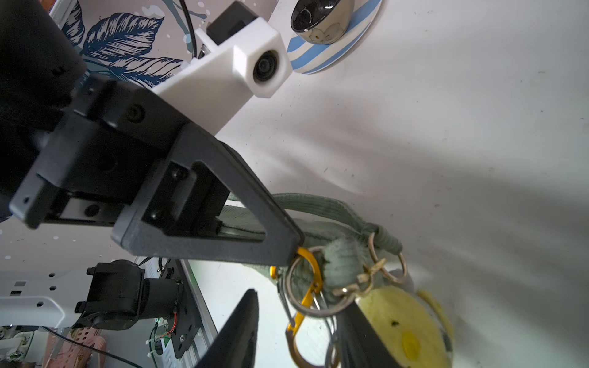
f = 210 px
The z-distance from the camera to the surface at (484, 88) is 19.9 centimetres.
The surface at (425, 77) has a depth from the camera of 23.9 centimetres.
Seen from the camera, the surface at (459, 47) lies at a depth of 22.6 centimetres.
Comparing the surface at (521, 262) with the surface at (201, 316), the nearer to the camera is the surface at (521, 262).
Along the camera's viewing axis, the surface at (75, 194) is 8.0 centimetres out.
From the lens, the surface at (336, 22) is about 31.5 centimetres away.
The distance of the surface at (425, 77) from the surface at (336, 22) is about 16.3 centimetres.
